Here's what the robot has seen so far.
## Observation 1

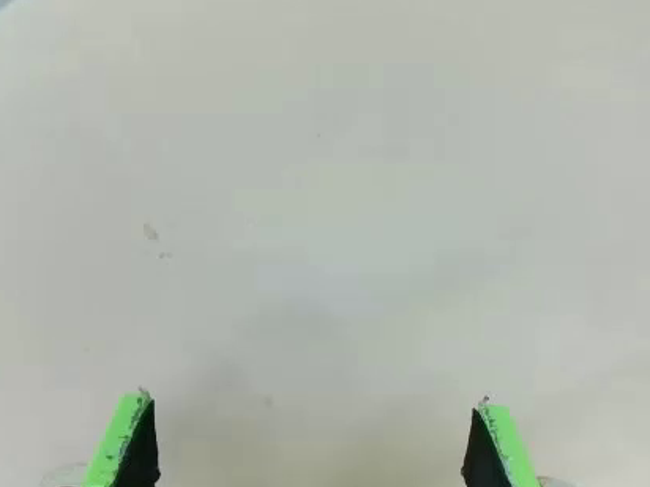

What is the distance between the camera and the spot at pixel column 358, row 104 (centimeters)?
26 centimeters
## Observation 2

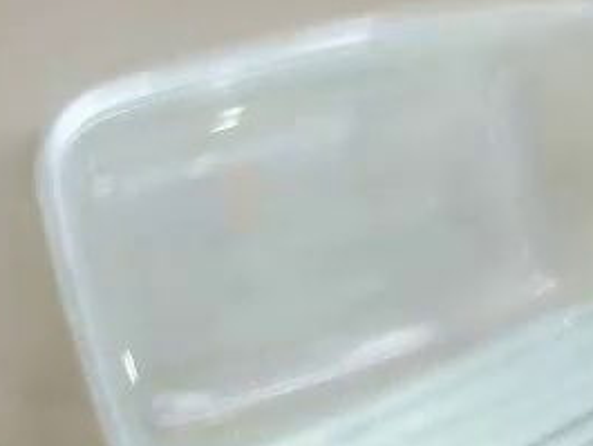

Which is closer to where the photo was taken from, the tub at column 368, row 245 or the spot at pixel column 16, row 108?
the spot at pixel column 16, row 108
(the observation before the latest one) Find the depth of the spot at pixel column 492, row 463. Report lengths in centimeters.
11 centimeters
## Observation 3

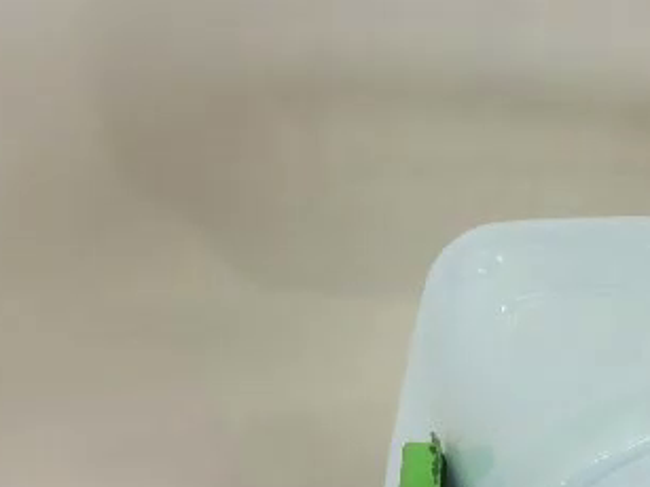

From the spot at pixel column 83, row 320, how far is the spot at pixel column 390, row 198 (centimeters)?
14 centimeters
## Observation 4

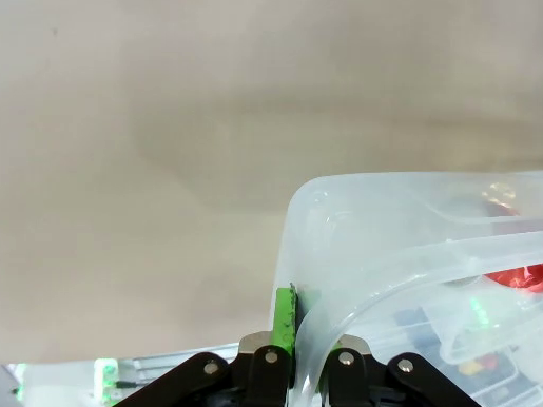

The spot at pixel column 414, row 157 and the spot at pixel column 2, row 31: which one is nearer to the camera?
the spot at pixel column 2, row 31
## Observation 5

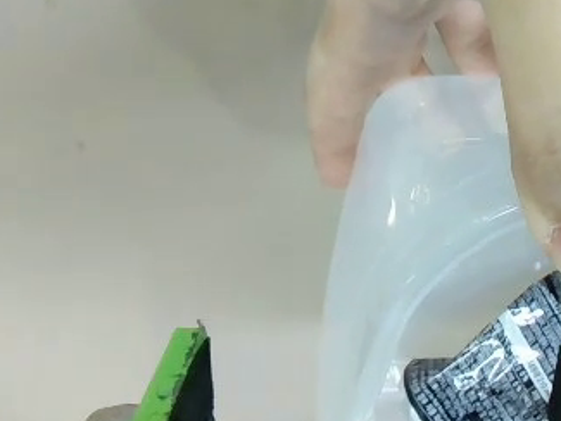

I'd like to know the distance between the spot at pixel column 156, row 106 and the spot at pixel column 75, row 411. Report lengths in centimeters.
24 centimeters
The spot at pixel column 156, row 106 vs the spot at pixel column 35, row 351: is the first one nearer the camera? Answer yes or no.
yes
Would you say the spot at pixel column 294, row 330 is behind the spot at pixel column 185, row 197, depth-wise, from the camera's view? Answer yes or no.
yes
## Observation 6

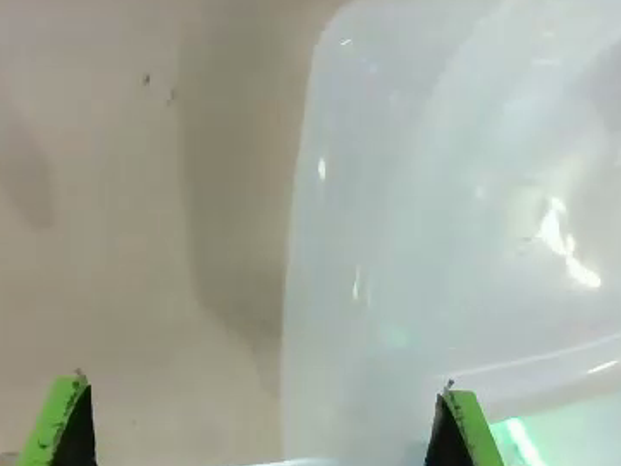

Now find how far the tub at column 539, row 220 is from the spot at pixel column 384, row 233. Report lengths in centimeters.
7 centimeters
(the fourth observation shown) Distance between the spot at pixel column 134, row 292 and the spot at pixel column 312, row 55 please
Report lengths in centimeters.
27 centimeters
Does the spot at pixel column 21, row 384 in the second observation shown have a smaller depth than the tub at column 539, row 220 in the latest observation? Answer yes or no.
no
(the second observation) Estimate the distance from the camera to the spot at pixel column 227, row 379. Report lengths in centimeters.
44 centimeters
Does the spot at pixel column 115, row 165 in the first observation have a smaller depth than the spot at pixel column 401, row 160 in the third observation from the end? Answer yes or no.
yes
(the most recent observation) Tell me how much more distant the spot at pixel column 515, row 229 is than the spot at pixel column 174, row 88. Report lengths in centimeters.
6 centimeters
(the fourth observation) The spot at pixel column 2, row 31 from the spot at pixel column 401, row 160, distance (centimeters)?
36 centimeters
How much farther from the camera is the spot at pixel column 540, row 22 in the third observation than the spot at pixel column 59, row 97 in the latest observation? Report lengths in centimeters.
15 centimeters
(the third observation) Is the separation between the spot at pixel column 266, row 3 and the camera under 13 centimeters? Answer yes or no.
no
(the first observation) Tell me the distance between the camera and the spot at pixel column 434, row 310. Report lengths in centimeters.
24 centimeters
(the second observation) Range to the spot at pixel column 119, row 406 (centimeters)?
42 centimeters
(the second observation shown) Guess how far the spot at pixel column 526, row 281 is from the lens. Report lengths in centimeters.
51 centimeters
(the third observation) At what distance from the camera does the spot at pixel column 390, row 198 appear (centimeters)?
32 centimeters
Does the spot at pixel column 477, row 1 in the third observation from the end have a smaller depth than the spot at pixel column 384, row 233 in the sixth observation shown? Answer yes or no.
no
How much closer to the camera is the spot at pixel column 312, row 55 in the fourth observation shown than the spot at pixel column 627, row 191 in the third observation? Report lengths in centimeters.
6 centimeters
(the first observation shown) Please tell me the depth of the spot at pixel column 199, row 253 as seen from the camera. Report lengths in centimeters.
25 centimeters
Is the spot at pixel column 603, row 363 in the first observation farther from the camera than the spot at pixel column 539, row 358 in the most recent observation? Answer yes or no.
no
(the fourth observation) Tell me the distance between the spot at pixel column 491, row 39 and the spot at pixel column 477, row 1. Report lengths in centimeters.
4 centimeters
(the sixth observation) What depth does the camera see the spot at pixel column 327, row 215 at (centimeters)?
20 centimeters
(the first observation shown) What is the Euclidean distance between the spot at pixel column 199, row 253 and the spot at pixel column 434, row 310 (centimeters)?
11 centimeters
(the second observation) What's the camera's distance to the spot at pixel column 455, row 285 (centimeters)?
49 centimeters
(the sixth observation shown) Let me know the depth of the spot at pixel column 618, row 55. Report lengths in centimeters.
20 centimeters
